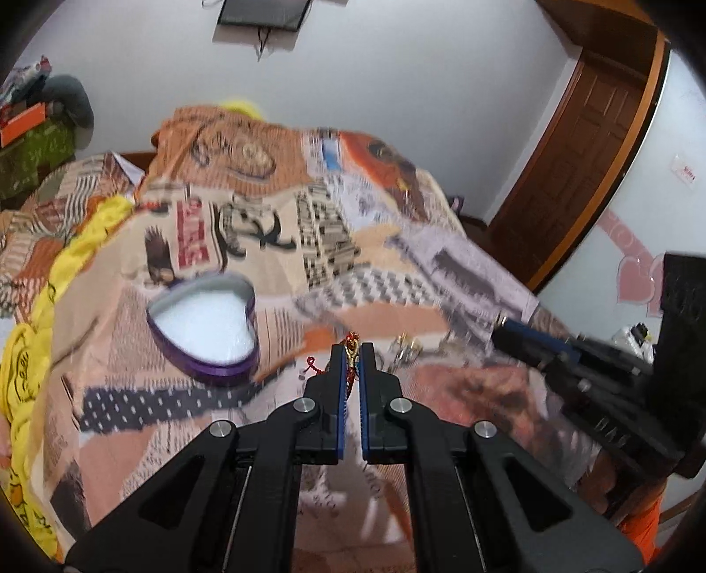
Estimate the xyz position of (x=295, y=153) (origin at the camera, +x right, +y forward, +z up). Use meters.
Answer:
(-0.162, 0.682, 0.366)

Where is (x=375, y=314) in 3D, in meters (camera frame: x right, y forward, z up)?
(0.020, 0.244, -0.027)

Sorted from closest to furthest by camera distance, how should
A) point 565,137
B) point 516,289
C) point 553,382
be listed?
1. point 553,382
2. point 516,289
3. point 565,137

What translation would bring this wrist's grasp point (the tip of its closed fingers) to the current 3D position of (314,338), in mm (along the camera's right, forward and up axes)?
(-31, 78, -8)

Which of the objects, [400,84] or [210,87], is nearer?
[210,87]

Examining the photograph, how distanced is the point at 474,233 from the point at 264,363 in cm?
221.8

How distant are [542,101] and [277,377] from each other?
2430 mm

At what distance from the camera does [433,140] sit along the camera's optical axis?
5.017ft

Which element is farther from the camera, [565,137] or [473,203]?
[473,203]

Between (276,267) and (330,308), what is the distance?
9.6 centimetres

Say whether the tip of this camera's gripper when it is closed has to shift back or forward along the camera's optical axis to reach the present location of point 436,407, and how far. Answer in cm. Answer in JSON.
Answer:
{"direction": "forward", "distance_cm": 5.0}

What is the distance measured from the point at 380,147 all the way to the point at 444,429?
848mm

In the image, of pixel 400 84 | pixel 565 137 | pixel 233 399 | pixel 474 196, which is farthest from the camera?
pixel 474 196

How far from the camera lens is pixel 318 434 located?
2.83 inches

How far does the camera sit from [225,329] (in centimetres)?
19.8

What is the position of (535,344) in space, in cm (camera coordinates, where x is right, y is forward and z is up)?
(10.4, 12.8, -3.5)

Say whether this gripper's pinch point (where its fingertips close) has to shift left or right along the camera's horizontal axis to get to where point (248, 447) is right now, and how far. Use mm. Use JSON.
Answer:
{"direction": "left", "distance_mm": 30}

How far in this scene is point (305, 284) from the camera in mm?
293

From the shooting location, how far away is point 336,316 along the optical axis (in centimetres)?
22.7

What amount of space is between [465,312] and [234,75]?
4.686 ft

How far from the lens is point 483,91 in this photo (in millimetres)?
1286

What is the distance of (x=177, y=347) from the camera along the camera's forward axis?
0.16 meters

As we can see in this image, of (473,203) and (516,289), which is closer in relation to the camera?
(516,289)

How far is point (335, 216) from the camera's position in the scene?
1.307 ft

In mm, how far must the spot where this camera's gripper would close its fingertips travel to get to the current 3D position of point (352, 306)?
110

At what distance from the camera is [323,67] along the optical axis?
1.04 metres

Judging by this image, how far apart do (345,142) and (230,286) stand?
0.70 m
